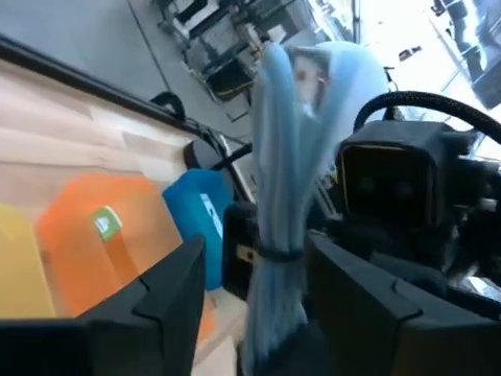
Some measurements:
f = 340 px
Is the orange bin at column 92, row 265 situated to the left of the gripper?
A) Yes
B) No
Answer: A) Yes
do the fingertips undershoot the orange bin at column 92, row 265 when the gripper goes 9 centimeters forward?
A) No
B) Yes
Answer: B) Yes
